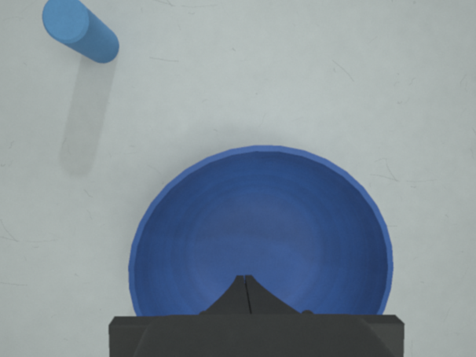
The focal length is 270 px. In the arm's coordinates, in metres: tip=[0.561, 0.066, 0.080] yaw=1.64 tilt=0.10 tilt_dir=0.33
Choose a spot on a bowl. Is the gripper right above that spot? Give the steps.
Bowl: at (262, 235)
Where the gripper would land: (240, 256)
Error right in the picture ≈ 0.014 m
Error up in the picture ≈ 0.013 m
Picture right, in the arm's axes = (cos(yaw), sin(yaw)) = (cos(1.64), sin(1.64)) = (-0.069, 0.998)
Picture up, in the arm's axes = (-sin(yaw), cos(yaw)) = (-0.998, -0.069)
Move = error right · picture right + error up · picture up = 0.014 · (-0.069, 0.998) + 0.013 · (-0.998, -0.069) = (-0.014, 0.013) m
Target = tip + move = (0.561, 0.066) + (-0.014, 0.013) = (0.547, 0.079) m
Distance to move = √((-0.014)² + 0.013²) = 0.019 m
Lined up (within 0.02 m)? 0.019 < 0.02, so yes
